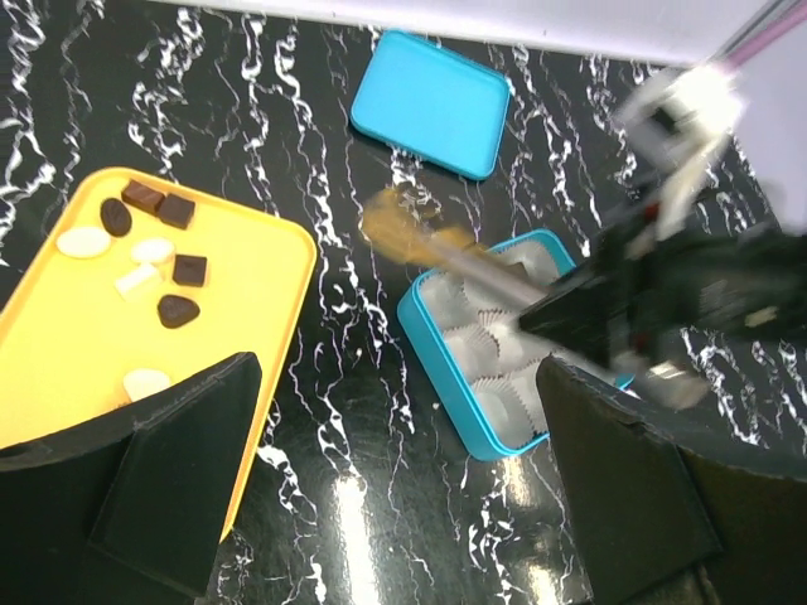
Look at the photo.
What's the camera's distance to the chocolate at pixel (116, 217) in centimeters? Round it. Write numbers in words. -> Forty-four centimetres.
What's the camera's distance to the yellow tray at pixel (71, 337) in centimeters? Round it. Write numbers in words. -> Forty centimetres.
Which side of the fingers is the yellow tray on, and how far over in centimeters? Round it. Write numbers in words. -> Left: twenty-seven centimetres.
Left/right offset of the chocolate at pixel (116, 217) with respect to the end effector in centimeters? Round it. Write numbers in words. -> Left: twenty-six centimetres.
